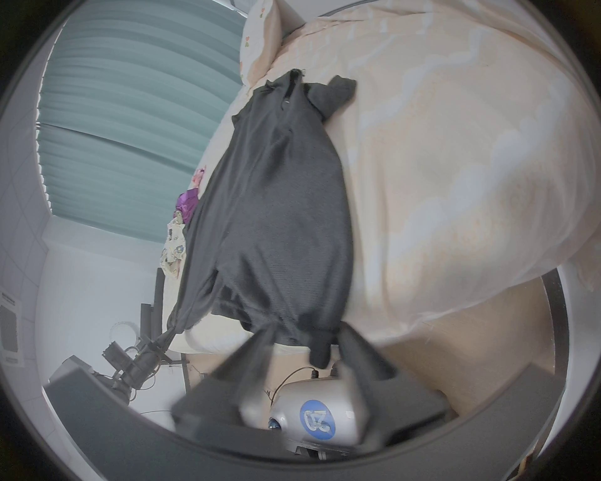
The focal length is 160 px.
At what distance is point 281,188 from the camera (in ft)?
0.502

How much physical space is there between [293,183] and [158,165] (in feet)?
6.881

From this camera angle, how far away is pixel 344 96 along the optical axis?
0.103 metres

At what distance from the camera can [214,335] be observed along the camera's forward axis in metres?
0.212

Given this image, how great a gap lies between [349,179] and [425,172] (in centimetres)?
4.5

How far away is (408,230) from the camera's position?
0.068 m

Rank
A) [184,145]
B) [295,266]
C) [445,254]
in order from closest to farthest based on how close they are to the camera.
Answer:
[445,254]
[295,266]
[184,145]

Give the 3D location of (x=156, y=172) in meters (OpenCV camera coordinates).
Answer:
(-1.624, -0.775, 1.372)

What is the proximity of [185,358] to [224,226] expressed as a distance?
3255mm

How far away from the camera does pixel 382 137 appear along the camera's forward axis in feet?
0.265

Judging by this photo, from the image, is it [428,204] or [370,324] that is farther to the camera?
[370,324]

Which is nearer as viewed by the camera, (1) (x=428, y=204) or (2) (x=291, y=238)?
(1) (x=428, y=204)

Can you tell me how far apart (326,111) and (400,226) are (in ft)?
0.414

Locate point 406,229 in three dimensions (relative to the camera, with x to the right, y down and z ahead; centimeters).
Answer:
(5.1, -0.5, 6.8)

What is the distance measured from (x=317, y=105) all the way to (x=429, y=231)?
0.146 metres

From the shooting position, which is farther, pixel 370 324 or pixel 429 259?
pixel 370 324

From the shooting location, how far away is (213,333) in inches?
8.48

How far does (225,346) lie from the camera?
20.0 centimetres

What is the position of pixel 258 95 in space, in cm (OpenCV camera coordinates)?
(-9.3, -32.5, 28.2)

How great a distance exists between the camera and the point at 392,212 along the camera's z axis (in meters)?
0.073

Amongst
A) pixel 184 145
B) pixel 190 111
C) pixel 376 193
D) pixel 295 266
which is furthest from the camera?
pixel 184 145

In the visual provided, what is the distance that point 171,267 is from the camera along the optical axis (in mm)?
587

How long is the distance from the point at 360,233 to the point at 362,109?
0.093 metres
